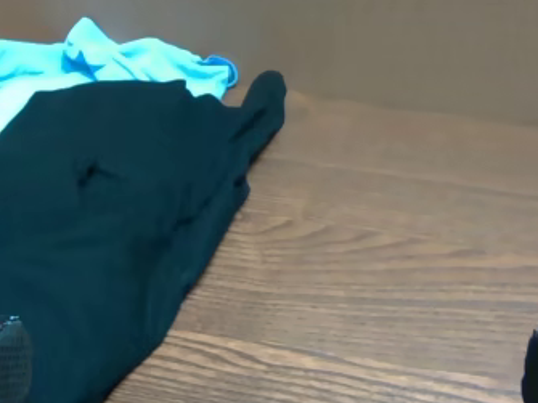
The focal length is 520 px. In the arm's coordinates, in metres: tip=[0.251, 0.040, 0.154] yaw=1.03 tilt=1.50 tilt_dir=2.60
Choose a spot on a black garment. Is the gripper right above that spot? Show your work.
Black garment: at (60, 233)
Spot straight below the gripper: below the image
Error right in the image ~ -0.122 m
Error up in the image ~ 0.183 m
Image right, in the arm's axes = (cos(yaw), sin(yaw)) = (cos(1.03), sin(1.03)) = (0.515, 0.857)
Image up, in the arm's axes = (-sin(yaw), cos(yaw)) = (-0.857, 0.515)
Move = error right * image right + error up * image up = -0.122 * (0.515, 0.857) + 0.183 * (-0.857, 0.515) = (-0.220, -0.010) m
Goal = tip + move = (0.251, 0.040) + (-0.220, -0.010) = (0.031, 0.030) m
Distance to move = sqrt((-0.220)**2 + (-0.010)**2) = 0.220 m
Lined up (within 0.02 m)? 0.220 >= 0.02, so no
